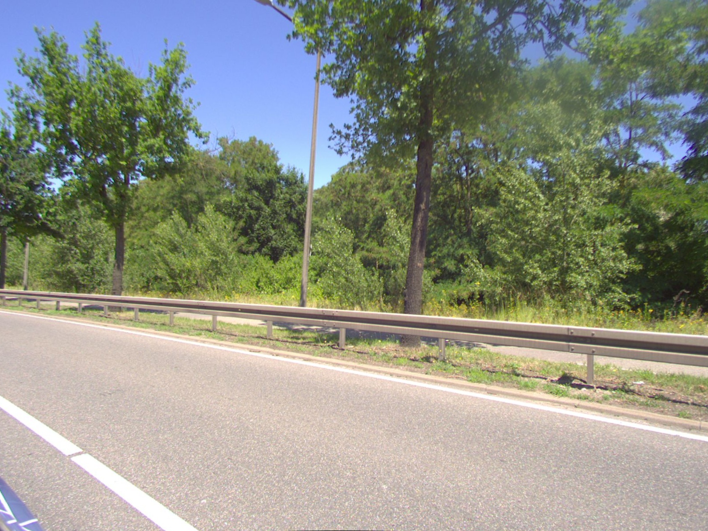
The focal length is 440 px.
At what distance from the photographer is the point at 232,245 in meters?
27.0

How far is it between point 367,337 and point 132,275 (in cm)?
2554

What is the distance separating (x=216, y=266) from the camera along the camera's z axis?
2727 cm

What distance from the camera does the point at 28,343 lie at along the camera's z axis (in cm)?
908

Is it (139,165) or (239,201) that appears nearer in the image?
(139,165)

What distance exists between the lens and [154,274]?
31.4 m

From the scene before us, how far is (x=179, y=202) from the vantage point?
103 feet

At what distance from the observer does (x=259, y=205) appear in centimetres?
3187

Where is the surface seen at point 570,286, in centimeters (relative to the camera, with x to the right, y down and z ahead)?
(696, 66, 1444)

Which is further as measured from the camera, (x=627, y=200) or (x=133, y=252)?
(x=133, y=252)

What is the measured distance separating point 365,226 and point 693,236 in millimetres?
16986

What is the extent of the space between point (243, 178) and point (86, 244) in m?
11.4

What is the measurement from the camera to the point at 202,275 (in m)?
23.3

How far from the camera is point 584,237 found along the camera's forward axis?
44.3 ft

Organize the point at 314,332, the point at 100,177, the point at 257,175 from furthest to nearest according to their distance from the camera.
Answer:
the point at 257,175, the point at 100,177, the point at 314,332

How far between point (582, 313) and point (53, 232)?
26.9 m

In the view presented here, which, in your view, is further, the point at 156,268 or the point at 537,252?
the point at 156,268

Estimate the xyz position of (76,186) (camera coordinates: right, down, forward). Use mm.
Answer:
(-9124, -2536, 14262)

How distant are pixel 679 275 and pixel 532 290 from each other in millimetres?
5913

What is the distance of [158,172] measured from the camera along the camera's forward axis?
51.4 ft

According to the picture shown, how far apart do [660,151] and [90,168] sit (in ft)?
80.6

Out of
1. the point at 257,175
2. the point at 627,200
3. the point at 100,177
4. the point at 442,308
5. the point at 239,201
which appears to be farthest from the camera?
the point at 257,175

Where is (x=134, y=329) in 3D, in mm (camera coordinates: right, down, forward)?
(-5596, 1576, 11096)
